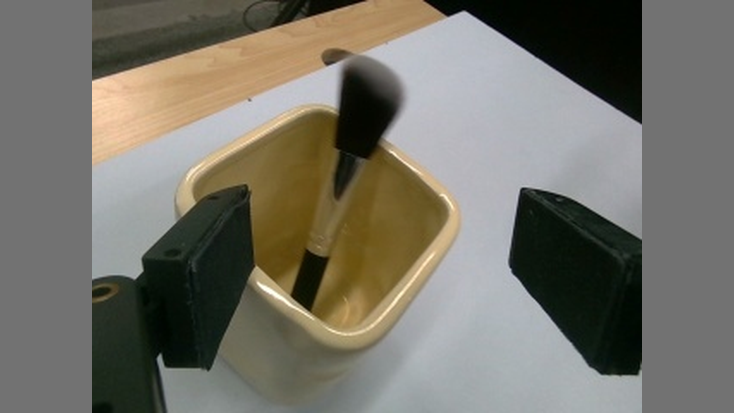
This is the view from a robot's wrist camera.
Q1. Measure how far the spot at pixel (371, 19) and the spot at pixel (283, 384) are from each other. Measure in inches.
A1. 18.8 inches

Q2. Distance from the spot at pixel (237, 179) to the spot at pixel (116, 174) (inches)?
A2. 5.8 inches

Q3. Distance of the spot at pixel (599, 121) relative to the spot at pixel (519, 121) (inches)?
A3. 4.9 inches

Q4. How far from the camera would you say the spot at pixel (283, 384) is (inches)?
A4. 5.9 inches

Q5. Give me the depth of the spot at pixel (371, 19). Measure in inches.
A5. 19.7 inches

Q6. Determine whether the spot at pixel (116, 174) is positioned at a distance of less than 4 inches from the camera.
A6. Nope

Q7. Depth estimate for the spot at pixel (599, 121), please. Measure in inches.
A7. 18.2 inches

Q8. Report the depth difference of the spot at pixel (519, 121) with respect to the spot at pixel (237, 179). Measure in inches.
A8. 10.7 inches

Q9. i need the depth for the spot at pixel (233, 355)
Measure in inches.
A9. 6.7 inches

